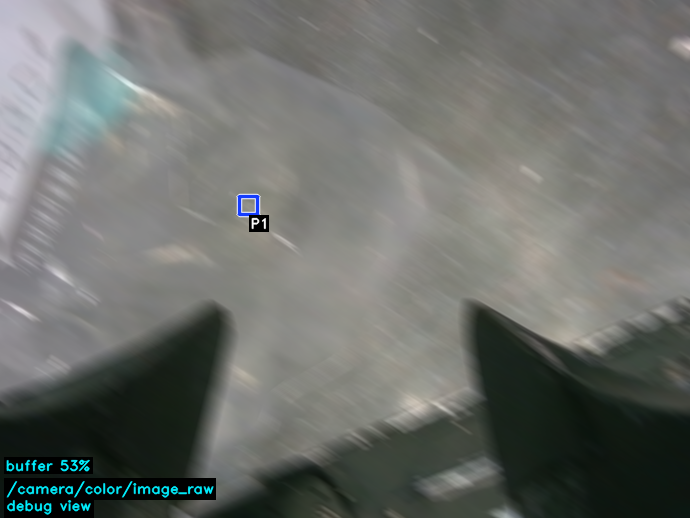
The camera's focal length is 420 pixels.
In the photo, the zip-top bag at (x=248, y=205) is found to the left of the gripper.
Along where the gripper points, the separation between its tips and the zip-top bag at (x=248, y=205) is 10.5 centimeters.
